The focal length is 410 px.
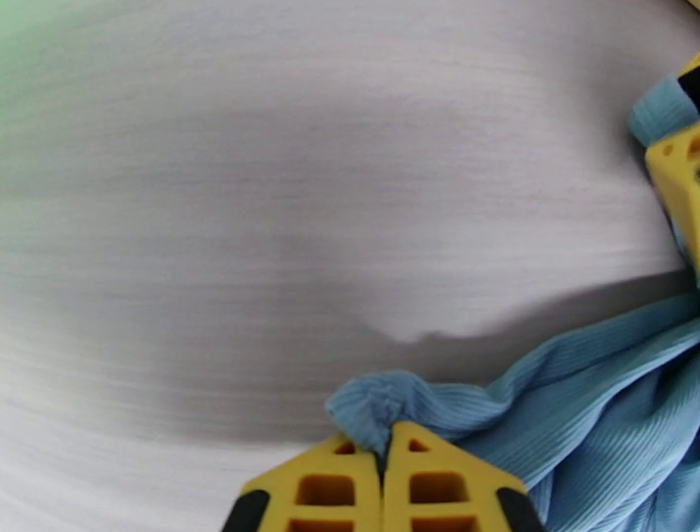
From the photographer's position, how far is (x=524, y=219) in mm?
109

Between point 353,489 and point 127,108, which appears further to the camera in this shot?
point 127,108

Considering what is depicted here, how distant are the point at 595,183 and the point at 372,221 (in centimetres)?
7.2

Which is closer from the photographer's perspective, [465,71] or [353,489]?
[353,489]

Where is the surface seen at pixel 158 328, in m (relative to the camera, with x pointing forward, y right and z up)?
(0.103, -0.053, -0.018)

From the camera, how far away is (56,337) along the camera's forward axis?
10.1 centimetres

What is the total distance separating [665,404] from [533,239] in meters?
0.068

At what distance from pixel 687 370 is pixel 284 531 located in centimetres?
12.8

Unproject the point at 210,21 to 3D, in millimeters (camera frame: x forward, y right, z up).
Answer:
(97, -41, 70)

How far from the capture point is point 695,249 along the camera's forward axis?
0.082 m

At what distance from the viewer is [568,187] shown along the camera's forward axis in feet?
0.357

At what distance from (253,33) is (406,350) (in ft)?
0.319

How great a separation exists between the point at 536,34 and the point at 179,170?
0.115 meters

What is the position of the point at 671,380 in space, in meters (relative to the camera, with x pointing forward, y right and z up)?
(0.097, 0.104, -0.039)

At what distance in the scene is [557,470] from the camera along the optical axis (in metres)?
0.096

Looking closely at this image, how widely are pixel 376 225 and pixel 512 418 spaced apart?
0.065m

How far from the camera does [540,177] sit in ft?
0.355

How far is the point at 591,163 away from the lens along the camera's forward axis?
10.9 centimetres

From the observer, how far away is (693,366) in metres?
0.094

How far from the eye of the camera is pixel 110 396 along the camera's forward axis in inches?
4.09

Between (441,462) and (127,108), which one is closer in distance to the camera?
(441,462)
